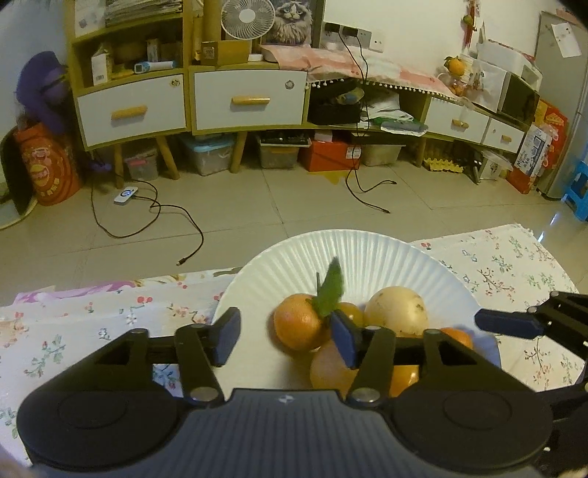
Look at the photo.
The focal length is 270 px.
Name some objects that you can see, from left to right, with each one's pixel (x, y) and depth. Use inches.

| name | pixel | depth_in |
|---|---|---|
| white remote control | [126, 194] | 33.0 |
| clear plastic storage bin | [142, 166] | 34.1 |
| white wooden cabinet | [148, 106] | 27.0 |
| clear plastic storage bin | [208, 156] | 36.0 |
| white wooden cabinet | [233, 99] | 29.9 |
| clear plastic storage bin | [276, 151] | 38.4 |
| red cardboard box | [336, 154] | 39.7 |
| white ribbed plate | [370, 262] | 8.9 |
| clear plastic storage bin | [372, 154] | 42.5 |
| pale yellow round fruit | [401, 310] | 6.6 |

